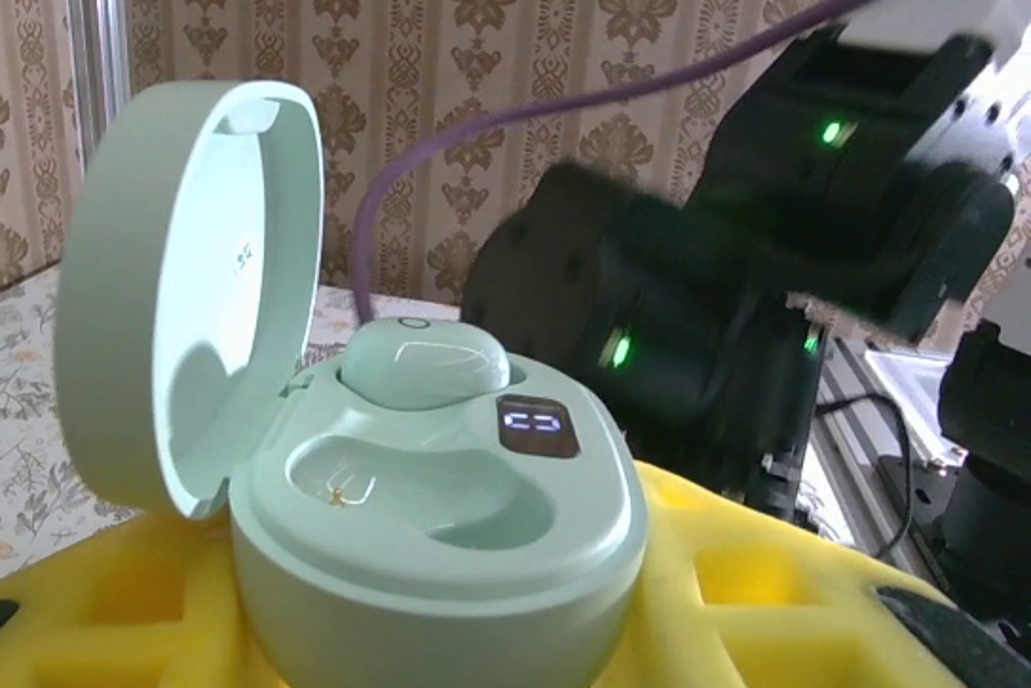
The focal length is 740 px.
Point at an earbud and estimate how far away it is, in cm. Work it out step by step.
Location: (405, 363)
Opposite edges: (342, 363), (507, 363)
Size in pixels = 507 - 342 = 165 px
Real size ≈ 2.2 cm
Depth = focal length × real size / size in pixels = 740 × 2.2 / 165 = 9.9 cm
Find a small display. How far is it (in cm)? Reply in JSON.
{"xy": [534, 424], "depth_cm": 8.7}
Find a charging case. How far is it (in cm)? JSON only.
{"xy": [420, 552], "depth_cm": 6.5}
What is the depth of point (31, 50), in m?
0.708
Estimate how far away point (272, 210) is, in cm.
12.1
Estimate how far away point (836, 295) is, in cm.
21.1
